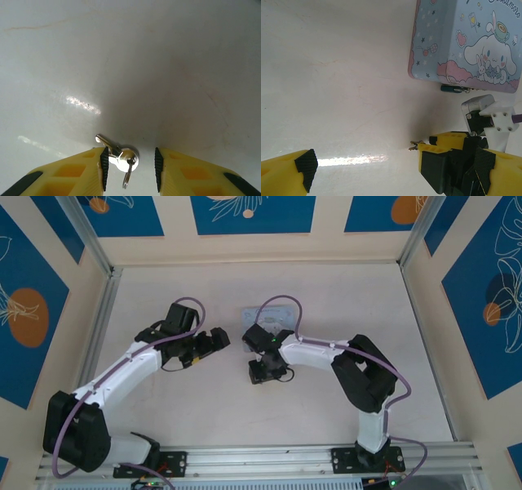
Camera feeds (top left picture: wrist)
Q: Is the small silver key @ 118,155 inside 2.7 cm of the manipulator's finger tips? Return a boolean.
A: True
